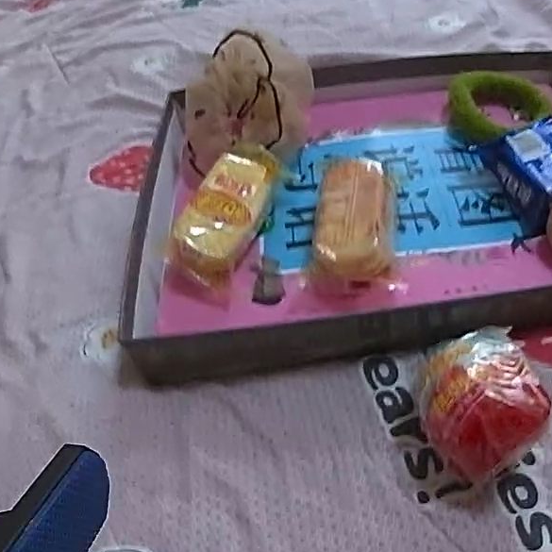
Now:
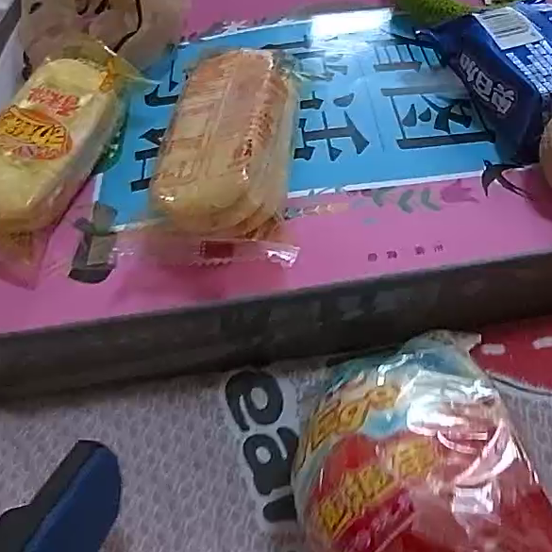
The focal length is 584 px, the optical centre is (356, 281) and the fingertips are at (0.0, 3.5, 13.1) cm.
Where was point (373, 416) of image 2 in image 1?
[462, 357]
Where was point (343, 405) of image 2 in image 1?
[444, 355]
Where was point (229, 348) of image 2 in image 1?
[363, 342]
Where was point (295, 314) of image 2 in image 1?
[404, 322]
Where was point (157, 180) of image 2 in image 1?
[317, 243]
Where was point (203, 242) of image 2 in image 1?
[350, 281]
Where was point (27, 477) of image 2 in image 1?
[235, 421]
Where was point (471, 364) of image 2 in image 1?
[506, 338]
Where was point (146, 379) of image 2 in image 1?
[310, 362]
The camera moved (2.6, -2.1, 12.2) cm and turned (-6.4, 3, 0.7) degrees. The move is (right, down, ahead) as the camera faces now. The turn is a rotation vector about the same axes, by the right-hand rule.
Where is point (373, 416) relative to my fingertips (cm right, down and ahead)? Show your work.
Match in image 1: (462, 357)
Lens distortion: small
Corrected for the turn = (462, 357) rotated by (6.4, -3, -0.7) degrees = (430, 290)
Shift in y = 290 - 416 = -126 px
Pixels from centre = 290 - 281 = 9 px
Depth = (focal length * move down - pixels from centre * move ahead) / shift = (584 * (-2.1) - 9 * 12.2) / (-126) = (-1226.4 - 109.8) / (-126) = -1336.2 / (-126) = 10.6 cm
Right of the camera = (x - centre x) * depth / focal length = (373 - 356) * 10.6 / 584 = 0.3 cm
Down from the camera = (y - centre y) * depth / focal length = (416 - 281) * 10.6 / 584 = 2.5 cm
From the fingertips = (right, down, depth) - fingertips = (0.3, 2.5, 10.6) - (0.0, 3.5, 13.1) = (0.3, -1.0, -2.5) cm
Between the fingers? maybe
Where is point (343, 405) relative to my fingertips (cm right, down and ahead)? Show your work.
Match in image 1: (444, 355)
Lens distortion: small
Corrected for the turn = (444, 355) rotated by (6.4, -3, -0.7) degrees = (413, 288)
Shift in y = 288 - 405 = -117 px
Pixels from centre = 288 - 281 = 7 px
Depth = (focal length * move down - pixels from centre * move ahead) / shift = (584 * (-2.1) - 7 * 12.2) / (-117) = (-1226.4 - 85.4) / (-117) = -1311.8 / (-117) = 11.2 cm
Right of the camera = (x - centre x) * depth / focal length = (343 - 356) * 11.2 / 584 = -0.2 cm
Down from the camera = (y - centre y) * depth / focal length = (405 - 281) * 11.2 / 584 = 2.4 cm
From the fingertips = (right, down, depth) - fingertips = (-0.2, 2.4, 11.2) - (0.0, 3.5, 13.1) = (-0.2, -1.1, -1.9) cm
Between the fingers? maybe
